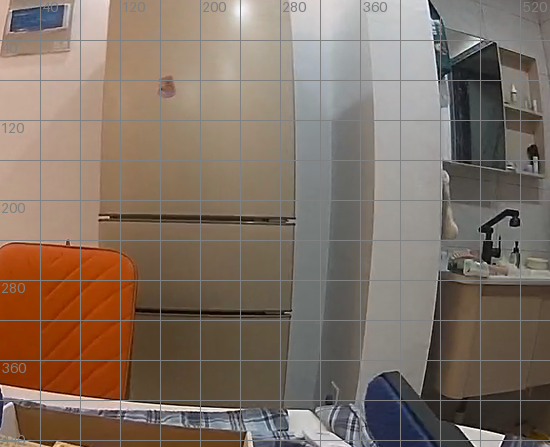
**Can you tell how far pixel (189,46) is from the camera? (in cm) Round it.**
112

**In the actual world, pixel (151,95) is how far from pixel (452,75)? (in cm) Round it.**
133

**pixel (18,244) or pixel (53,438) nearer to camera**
pixel (53,438)

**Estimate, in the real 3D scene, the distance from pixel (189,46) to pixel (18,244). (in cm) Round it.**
71

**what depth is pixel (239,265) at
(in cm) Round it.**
114

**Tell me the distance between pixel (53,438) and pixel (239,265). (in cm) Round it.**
80

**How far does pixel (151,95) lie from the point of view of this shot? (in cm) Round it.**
110

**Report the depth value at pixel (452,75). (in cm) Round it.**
175

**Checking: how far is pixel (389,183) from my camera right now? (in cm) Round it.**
129

